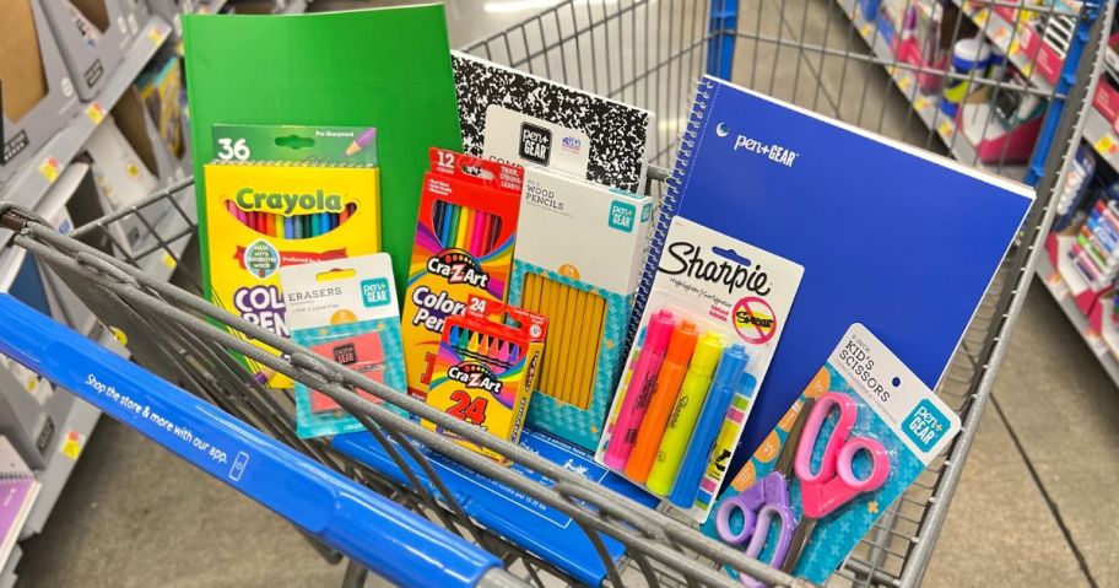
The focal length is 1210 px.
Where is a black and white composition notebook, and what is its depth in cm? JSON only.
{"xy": [550, 125], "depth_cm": 95.8}
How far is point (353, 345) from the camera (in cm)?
100.1
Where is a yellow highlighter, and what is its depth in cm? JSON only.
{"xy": [685, 414], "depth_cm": 90.2}
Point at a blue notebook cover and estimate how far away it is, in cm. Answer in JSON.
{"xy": [839, 231], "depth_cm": 87.3}
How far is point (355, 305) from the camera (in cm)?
100.5
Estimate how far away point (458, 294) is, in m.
0.997
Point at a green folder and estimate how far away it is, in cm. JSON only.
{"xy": [330, 93], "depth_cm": 100.5}
